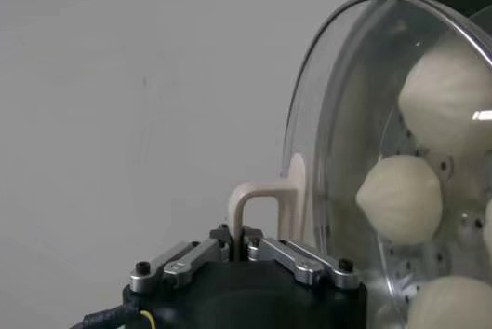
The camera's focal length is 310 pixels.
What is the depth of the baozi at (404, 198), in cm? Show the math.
Real size ≈ 7.0 cm
Edge pixels: (375, 229), (433, 170)
Apparent size = √((433 - 375)² + (229 - 170)²) = 83 px
Depth = focal length × real size / apparent size = 310 × 7.0 / 83 = 26.1 cm
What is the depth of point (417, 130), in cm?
23.0
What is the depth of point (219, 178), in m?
0.52
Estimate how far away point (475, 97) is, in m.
0.18
